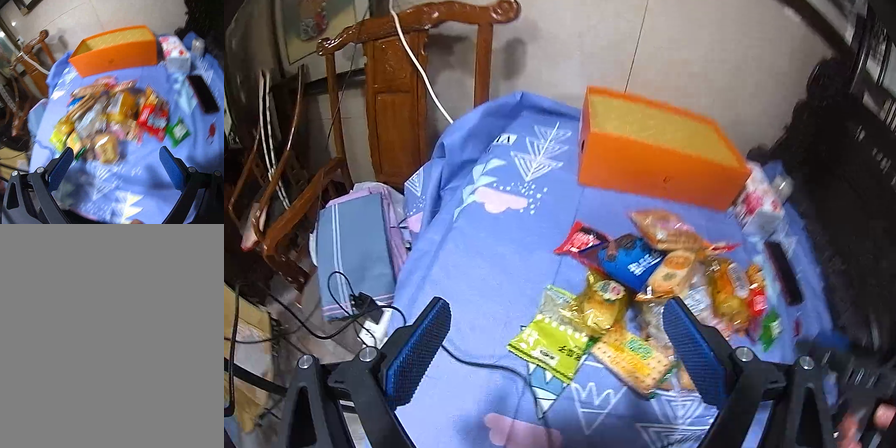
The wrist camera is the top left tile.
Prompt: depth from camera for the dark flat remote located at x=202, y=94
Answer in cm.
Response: The dark flat remote located at x=202, y=94 sits about 24.5 cm away.

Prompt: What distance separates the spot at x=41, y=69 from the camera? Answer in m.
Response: 0.563 m.

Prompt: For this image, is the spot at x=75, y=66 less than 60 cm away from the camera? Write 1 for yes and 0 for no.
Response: 1

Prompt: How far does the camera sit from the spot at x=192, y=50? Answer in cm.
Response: Roughly 32.3 cm.

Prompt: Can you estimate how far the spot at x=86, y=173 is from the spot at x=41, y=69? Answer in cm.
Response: Looks like 68.5 cm.

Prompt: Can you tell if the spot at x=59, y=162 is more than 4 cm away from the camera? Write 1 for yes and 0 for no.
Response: 1

